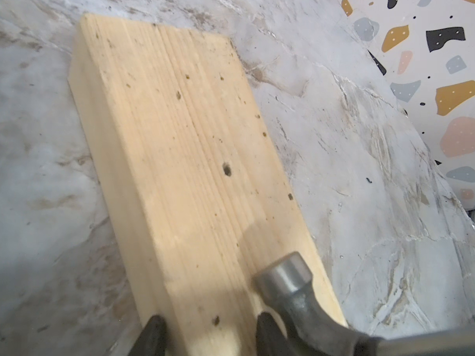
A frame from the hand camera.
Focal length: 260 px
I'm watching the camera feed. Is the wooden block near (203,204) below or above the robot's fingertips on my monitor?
above

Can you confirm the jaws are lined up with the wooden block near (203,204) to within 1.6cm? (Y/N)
N

